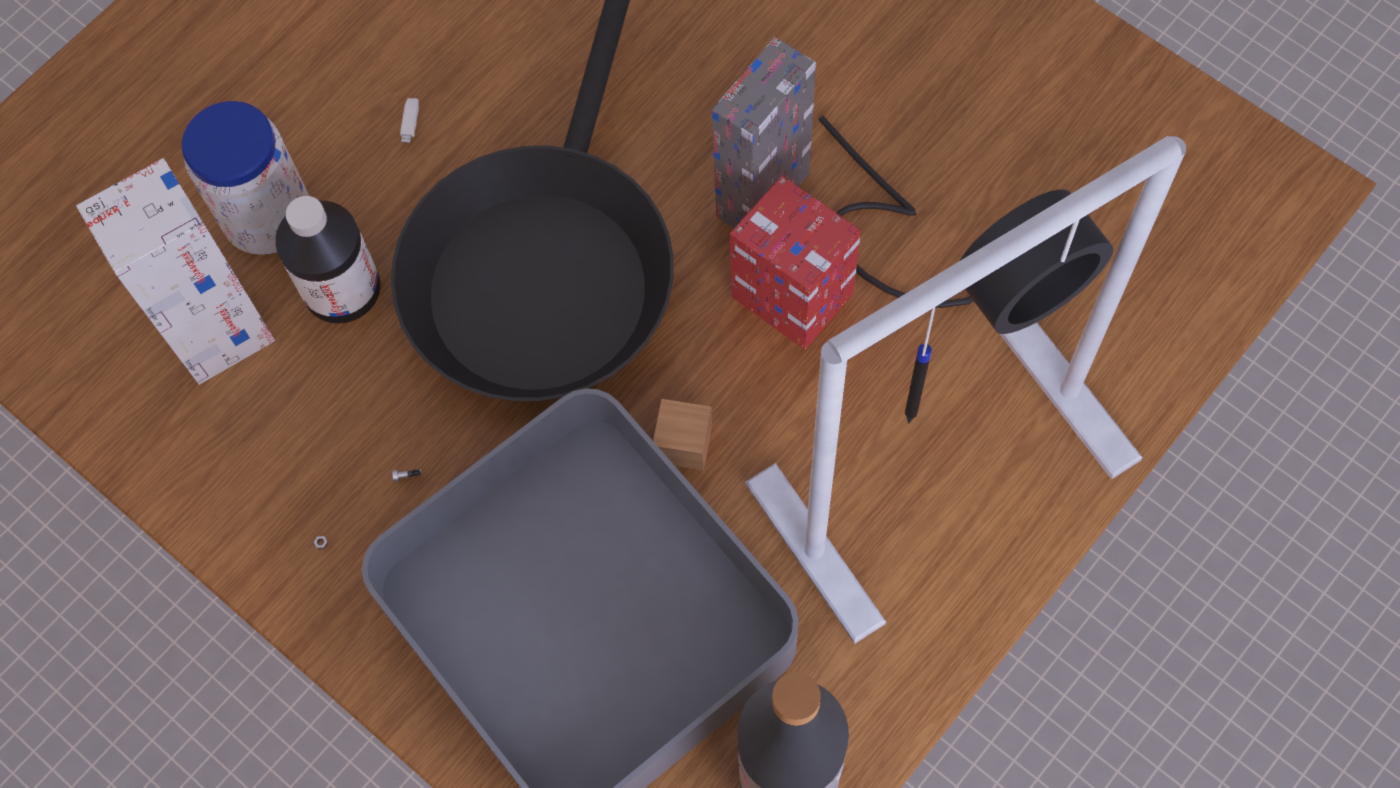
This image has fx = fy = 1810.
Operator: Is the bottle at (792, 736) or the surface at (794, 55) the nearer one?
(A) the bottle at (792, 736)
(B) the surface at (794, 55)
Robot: (A)
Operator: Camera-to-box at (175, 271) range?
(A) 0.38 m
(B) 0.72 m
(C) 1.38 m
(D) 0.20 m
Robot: (C)
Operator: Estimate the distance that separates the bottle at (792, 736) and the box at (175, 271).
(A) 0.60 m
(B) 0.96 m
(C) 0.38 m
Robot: (A)
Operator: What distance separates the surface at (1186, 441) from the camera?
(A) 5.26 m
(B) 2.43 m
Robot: (B)
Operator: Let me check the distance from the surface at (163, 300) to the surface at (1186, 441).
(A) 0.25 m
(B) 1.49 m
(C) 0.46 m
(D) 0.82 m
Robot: (B)
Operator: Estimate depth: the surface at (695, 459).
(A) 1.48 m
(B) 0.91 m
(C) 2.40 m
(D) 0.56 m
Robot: (A)
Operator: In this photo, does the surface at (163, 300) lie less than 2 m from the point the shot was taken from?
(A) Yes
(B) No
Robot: (A)
